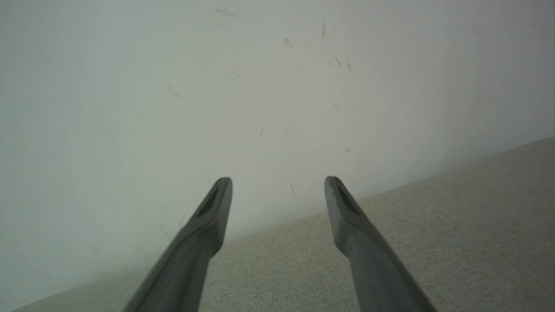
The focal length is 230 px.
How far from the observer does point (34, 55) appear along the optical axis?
29.1 cm

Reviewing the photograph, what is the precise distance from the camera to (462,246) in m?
0.22

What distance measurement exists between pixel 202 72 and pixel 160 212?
235mm

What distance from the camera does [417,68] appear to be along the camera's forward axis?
0.39m

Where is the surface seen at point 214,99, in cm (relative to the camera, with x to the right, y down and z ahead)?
(-9.3, -8.3, 34.6)

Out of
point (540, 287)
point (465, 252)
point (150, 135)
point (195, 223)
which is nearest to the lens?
point (195, 223)

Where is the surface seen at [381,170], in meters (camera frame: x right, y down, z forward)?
(0.199, 0.028, 0.442)

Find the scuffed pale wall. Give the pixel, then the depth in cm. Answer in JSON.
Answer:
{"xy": [221, 78], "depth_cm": 33.8}

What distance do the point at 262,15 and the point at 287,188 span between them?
274 mm

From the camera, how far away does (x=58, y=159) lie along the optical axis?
0.34 meters

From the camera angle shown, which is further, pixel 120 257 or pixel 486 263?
pixel 120 257

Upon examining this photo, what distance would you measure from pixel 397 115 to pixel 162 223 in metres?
0.44

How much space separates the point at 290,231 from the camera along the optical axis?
1.131 feet

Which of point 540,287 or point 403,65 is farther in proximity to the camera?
point 403,65

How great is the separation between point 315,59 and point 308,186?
0.704 ft

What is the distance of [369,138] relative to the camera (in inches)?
16.29

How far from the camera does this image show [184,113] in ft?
1.13

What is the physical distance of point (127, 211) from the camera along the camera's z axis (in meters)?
0.38
